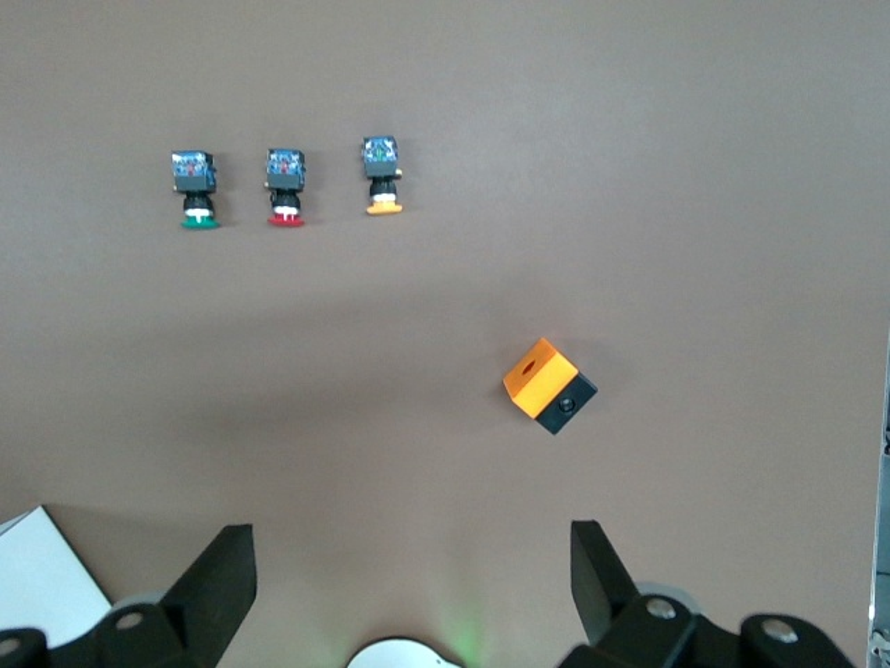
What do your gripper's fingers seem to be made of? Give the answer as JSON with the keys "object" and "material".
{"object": "gripper fingers", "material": "plastic or metal"}

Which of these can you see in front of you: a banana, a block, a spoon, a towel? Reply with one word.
Block

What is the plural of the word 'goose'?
Geese

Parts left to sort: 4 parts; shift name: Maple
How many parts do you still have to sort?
4 parts

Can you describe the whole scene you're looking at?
I'm looking down at a plain greyish-beige surface with three small, similar items in a row towards the upper left, their ends coloured green, red and yellow. An orange and black block sits by itself to the right of the middle. My dark gripper fingers show at the bottom, with part of a white object at the lower left.

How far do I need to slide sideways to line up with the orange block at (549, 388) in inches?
It comes to 4.9 inches to the right.

